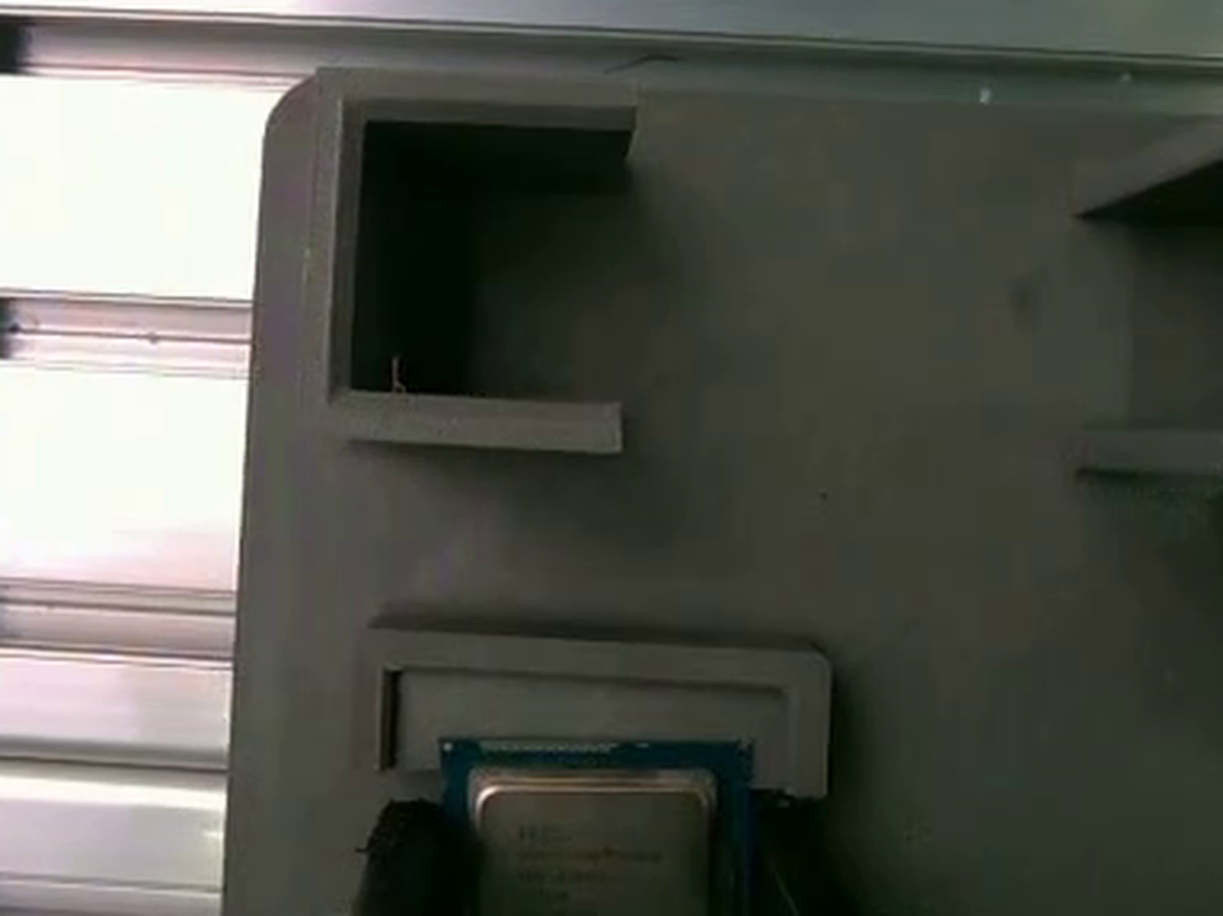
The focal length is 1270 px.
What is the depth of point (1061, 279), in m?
0.166
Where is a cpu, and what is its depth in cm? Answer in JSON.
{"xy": [595, 885], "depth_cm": 15.0}
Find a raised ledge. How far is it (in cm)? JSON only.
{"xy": [601, 697], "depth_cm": 15.7}
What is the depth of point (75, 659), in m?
0.175
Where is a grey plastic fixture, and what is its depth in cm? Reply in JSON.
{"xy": [937, 368], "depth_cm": 16.6}
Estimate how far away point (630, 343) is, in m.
0.167
